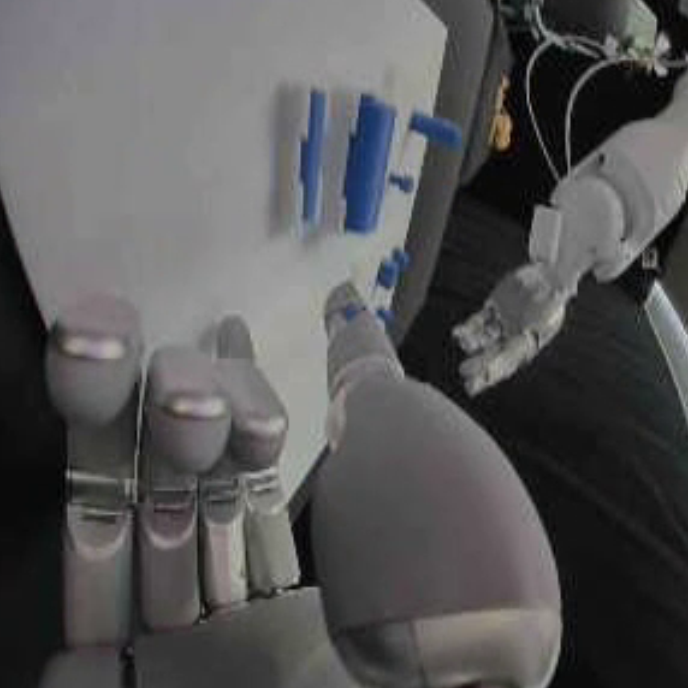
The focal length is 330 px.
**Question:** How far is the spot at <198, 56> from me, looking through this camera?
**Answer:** 3.5 in

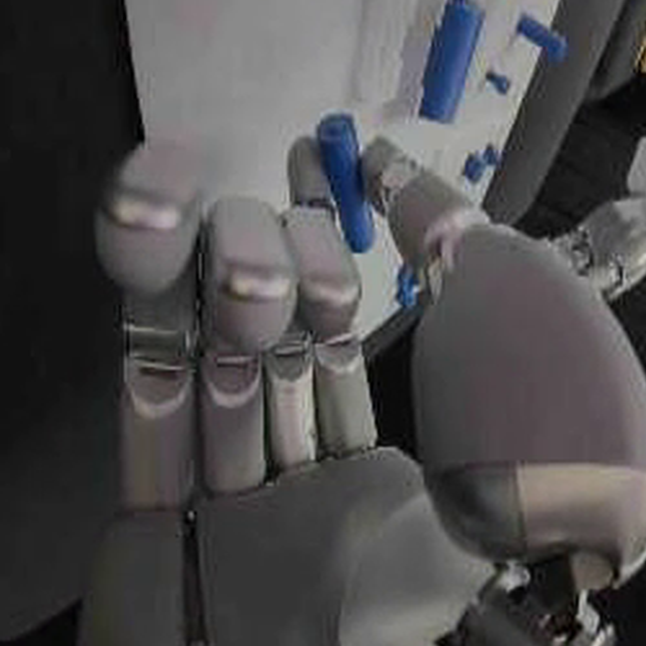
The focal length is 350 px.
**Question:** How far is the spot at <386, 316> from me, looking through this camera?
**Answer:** 17.0 in

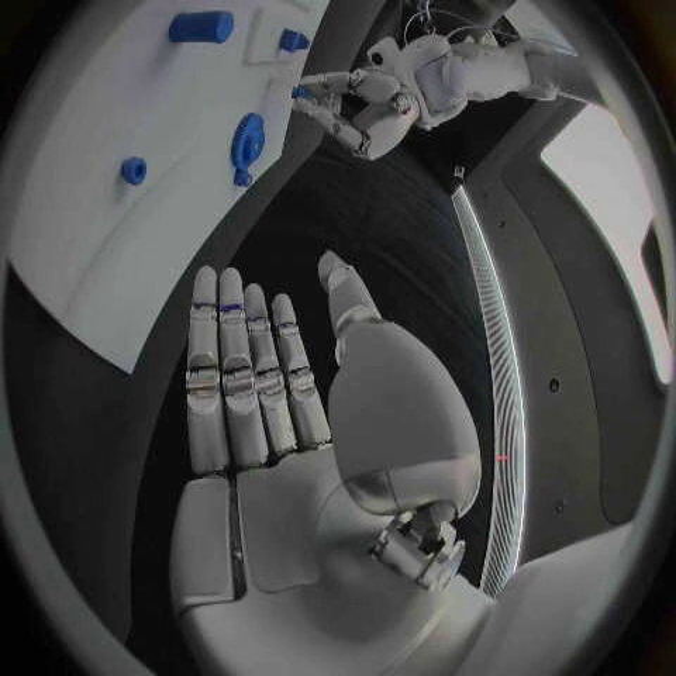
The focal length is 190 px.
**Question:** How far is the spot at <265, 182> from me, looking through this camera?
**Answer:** 13.3 in

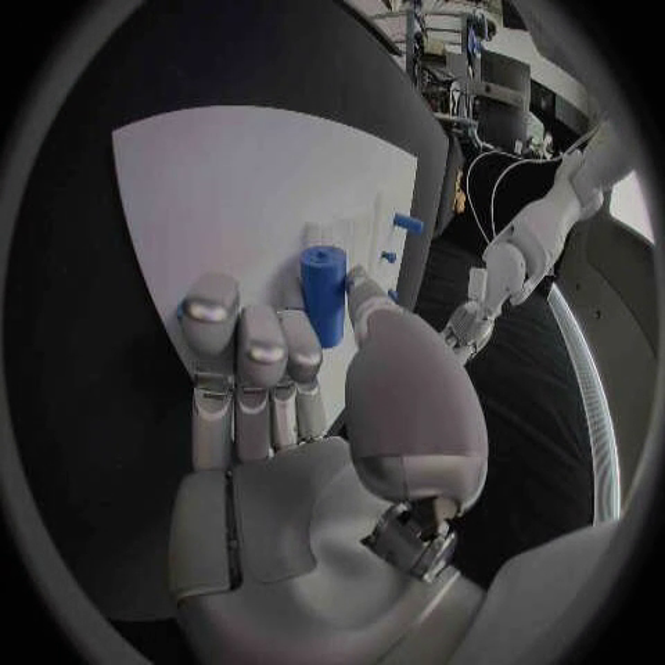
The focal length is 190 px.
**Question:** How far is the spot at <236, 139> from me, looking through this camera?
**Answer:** 2.8 in

